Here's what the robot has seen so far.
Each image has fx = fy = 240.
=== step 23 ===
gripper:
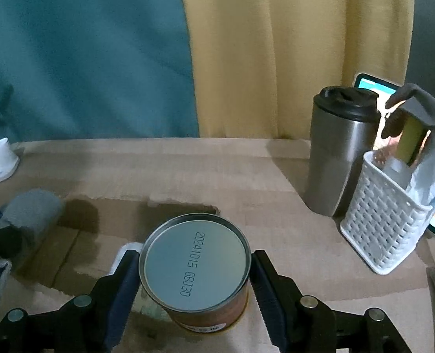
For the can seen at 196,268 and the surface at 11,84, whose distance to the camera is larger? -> The surface at 11,84
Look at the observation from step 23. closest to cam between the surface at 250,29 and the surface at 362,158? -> The surface at 362,158
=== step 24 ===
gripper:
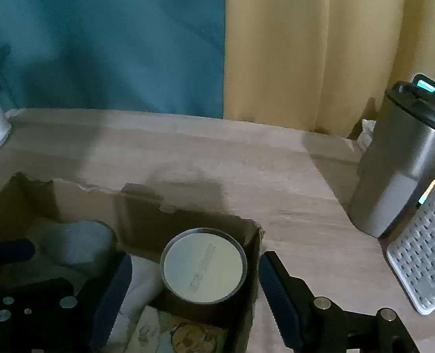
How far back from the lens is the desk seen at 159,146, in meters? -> 0.354 m
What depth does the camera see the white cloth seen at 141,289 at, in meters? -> 0.158 m
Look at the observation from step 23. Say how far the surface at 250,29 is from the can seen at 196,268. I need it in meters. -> 0.369 m
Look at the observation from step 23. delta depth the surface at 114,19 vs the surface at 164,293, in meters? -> 0.243 m
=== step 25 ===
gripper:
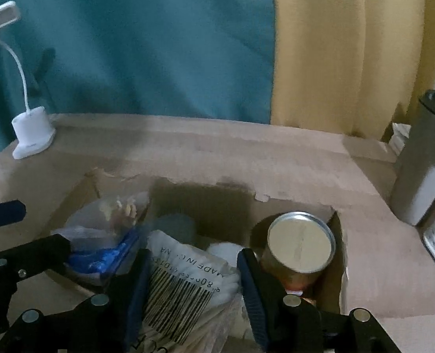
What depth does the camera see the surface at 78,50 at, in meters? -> 0.395 m
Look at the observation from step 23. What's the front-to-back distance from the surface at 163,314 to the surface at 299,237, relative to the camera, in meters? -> 0.099 m
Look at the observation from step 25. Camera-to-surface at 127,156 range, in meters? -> 0.380 m
